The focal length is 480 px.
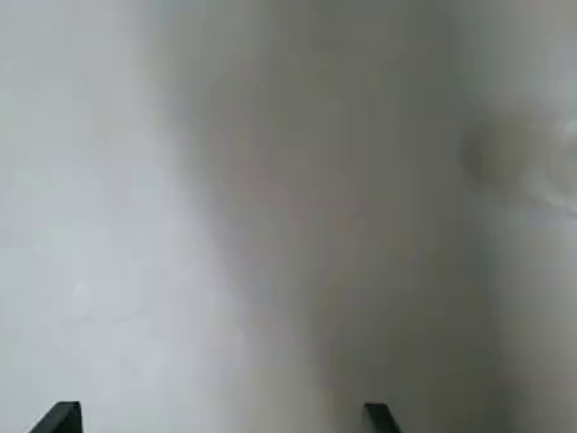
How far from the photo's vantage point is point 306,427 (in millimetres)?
519

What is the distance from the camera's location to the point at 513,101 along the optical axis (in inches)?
19.66

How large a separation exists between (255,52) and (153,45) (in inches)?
3.56

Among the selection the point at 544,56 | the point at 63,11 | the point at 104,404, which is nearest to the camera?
the point at 63,11

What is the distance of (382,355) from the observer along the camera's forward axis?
1.711ft

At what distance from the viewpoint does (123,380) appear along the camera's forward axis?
46.7cm

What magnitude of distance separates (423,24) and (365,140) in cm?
11.7

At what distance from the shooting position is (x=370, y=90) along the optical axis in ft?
1.536

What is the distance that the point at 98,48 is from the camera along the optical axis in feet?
1.355

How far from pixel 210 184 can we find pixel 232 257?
0.075m

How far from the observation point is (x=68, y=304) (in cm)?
44.3

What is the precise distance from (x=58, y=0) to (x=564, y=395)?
26.79 inches

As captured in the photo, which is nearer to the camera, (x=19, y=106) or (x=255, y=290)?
(x=19, y=106)

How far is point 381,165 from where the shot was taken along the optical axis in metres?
0.483

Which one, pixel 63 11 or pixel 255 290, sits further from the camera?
pixel 255 290

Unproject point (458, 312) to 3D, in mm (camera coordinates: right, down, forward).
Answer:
(184, 106, 530)

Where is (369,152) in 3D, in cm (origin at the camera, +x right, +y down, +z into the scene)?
(7.7, -6.1, 47.9)

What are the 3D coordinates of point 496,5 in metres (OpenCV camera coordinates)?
(0.193, -0.197, 0.479)

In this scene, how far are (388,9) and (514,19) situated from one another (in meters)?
0.126

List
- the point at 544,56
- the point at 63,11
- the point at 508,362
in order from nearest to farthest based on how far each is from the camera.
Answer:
the point at 63,11
the point at 544,56
the point at 508,362

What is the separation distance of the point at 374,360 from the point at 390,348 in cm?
2.2

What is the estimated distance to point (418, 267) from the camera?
51.1 centimetres

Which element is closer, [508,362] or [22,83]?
[22,83]
